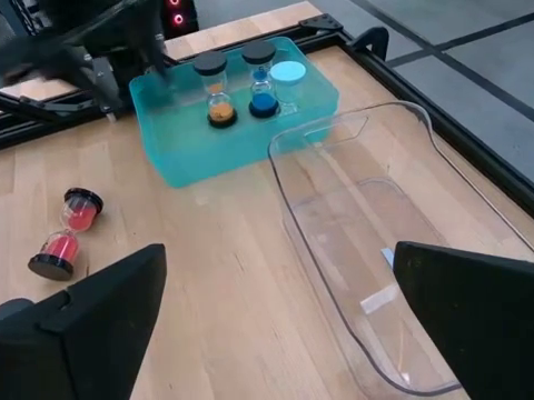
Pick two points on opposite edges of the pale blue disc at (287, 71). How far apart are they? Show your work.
Physical size ≈ 4.4 cm
Edges: (269, 71), (305, 71)
Size in the image = 305 - 269 = 36 px
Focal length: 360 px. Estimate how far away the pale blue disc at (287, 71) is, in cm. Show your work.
Depth = focal length · physical size / size in the image = 360 · 4.4 / 36 = 44.0 cm
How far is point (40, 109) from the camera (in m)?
0.551
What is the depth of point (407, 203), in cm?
42.6
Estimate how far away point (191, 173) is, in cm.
46.7
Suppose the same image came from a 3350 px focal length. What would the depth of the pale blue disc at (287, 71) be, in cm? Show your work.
Depth = focal length · physical size / size in the image = 3350 · 4.4 / 36 = 409.4 cm
